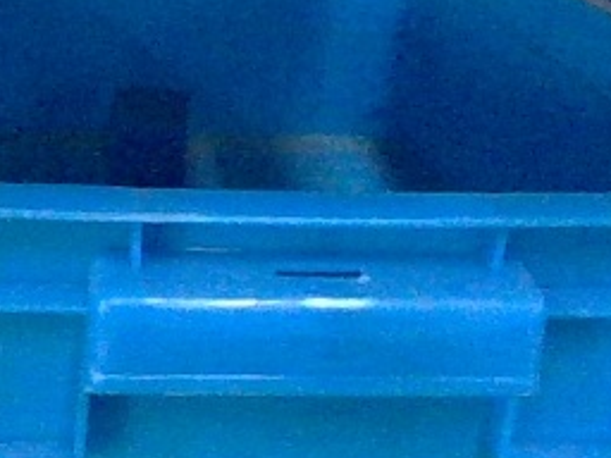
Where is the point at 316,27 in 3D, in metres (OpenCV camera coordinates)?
(0.006, -0.130, 0.621)

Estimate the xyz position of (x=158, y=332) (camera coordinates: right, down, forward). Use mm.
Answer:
(-32, 23, 212)

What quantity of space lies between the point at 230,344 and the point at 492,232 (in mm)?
64

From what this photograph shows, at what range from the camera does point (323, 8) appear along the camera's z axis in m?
0.617

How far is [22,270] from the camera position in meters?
0.214

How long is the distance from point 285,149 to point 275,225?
43.0cm

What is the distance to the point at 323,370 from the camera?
22.3cm

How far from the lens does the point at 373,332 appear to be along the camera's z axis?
0.722 ft

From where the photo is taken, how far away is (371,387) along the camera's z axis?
224mm

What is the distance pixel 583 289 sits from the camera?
0.242 meters

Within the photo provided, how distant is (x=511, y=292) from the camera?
0.226 m

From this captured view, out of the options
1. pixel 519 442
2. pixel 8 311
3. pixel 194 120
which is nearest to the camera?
pixel 8 311

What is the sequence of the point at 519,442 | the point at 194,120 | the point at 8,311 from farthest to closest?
the point at 194,120, the point at 519,442, the point at 8,311

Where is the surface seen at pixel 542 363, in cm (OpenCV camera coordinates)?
(5.7, 3.2, 25.3)

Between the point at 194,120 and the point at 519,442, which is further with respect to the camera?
the point at 194,120

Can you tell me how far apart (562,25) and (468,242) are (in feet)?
0.754

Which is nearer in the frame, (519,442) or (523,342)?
(523,342)

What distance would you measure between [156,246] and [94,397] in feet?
0.155

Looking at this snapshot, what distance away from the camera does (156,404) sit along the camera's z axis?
0.240 m

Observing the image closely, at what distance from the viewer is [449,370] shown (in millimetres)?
227

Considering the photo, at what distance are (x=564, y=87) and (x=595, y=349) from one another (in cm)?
19.5

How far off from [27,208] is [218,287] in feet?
0.148

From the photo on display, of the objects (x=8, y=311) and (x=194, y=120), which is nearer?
(x=8, y=311)
